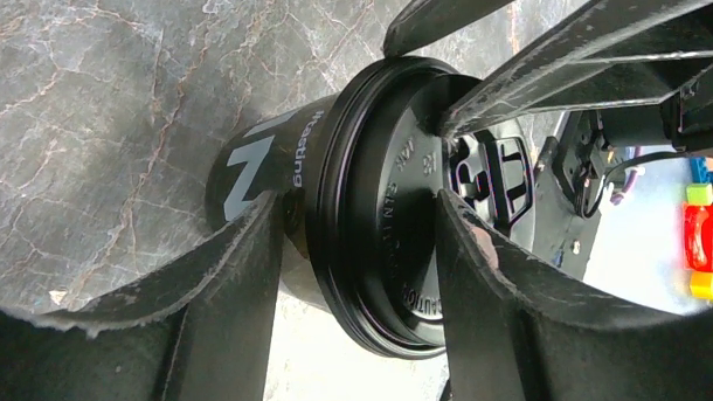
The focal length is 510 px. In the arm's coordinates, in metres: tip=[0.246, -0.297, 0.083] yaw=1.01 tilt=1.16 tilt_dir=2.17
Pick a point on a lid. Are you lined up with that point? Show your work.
Lid: pixel (386, 150)
Spot straight below the gripper: (356, 202)
Error right in the picture ≈ -0.009 m, after correcting for the viewing angle (in raw pixels, the point is right of the landing spot)
Error up in the picture ≈ 0.014 m
Picture right, in the arm's axes = (cos(yaw), sin(yaw)) = (cos(1.01), sin(1.01)) = (0.532, 0.847)
Picture up, in the arm's axes = (-sin(yaw), cos(yaw)) = (-0.847, 0.532)
Move = error right * picture right + error up * picture up = -0.009 * (0.532, 0.847) + 0.014 * (-0.847, 0.532) = (-0.017, 0.000) m
Target = tip + move = (0.246, -0.297) + (-0.017, 0.000) = (0.229, -0.297) m
Length of the move = sqrt((-0.017)^2 + 0.000^2) = 0.017 m
Lined up (within 0.02 m)? 0.017 < 0.02, so yes
